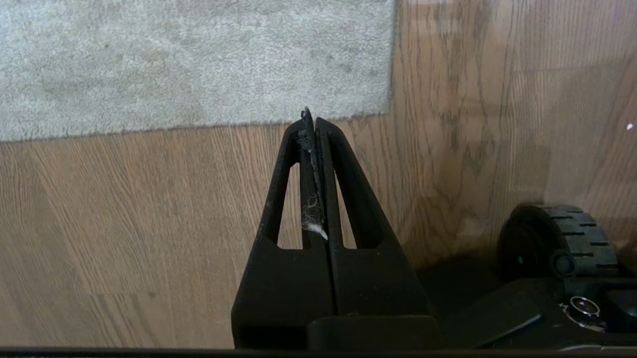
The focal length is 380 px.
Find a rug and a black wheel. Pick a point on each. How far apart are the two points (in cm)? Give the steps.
Rug: pixel (102, 33), depth ≈ 44.9 cm
Black wheel: pixel (553, 245), depth ≈ 44.9 cm
Offset across the image ≈ 58.8 cm
Depth offset = 44.9 - 44.9 = 0.0 cm
Straight-line distance = √(offset across the image² + depth offset²) = √(58.8² + 0.0²) = 58.8 cm
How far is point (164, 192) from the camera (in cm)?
54.5
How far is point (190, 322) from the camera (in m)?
0.648
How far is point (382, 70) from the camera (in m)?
0.456
